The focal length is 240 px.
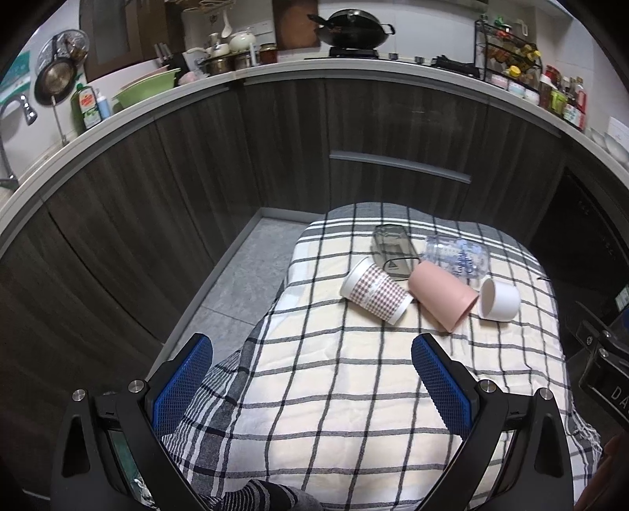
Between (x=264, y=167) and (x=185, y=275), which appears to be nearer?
(x=185, y=275)

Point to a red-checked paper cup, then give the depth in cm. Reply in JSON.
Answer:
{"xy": [375, 292], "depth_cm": 32.1}

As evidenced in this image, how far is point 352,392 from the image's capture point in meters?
0.281

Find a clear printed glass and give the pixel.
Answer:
[457,257]

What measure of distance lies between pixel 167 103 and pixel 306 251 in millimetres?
628

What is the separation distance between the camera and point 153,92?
655 millimetres

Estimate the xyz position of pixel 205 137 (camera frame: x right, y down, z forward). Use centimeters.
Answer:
(-38.3, -47.0, 72.4)

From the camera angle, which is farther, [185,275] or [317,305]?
[185,275]

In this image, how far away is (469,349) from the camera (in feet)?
0.981

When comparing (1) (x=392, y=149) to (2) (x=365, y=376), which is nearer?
(2) (x=365, y=376)

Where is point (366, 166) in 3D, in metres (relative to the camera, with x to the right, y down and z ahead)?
(0.223, -0.406, 0.894)

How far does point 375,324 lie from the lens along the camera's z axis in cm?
34.6

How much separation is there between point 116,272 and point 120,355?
266mm

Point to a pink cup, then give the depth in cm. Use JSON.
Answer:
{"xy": [442, 295], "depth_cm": 30.6}

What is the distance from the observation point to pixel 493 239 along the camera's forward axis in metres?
0.448

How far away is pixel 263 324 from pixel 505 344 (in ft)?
1.324

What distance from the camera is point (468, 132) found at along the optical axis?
629 mm

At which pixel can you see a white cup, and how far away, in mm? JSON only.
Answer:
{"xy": [499, 300], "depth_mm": 284}

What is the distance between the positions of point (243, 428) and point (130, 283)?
585mm

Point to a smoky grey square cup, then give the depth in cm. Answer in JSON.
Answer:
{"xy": [393, 252], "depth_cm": 36.7}

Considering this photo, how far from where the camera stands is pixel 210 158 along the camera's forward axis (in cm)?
78.9

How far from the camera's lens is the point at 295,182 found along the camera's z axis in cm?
106.8
